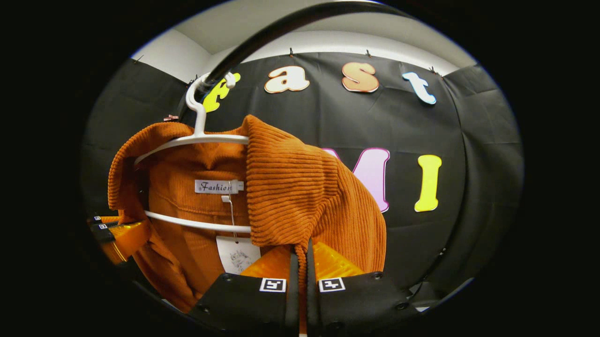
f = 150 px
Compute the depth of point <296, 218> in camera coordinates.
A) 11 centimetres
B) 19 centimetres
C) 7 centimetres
A) 11 centimetres
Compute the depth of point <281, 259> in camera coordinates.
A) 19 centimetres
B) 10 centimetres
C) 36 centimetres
B) 10 centimetres
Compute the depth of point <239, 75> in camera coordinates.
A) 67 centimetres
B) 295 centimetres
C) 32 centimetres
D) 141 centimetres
A) 67 centimetres
